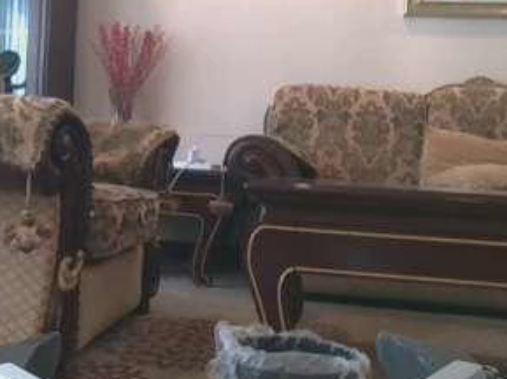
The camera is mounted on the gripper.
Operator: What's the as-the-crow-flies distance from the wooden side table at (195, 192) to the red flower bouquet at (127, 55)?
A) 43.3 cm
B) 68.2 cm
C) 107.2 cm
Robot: C)
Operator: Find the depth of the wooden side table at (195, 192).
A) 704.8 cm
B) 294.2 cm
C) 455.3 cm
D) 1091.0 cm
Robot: B)
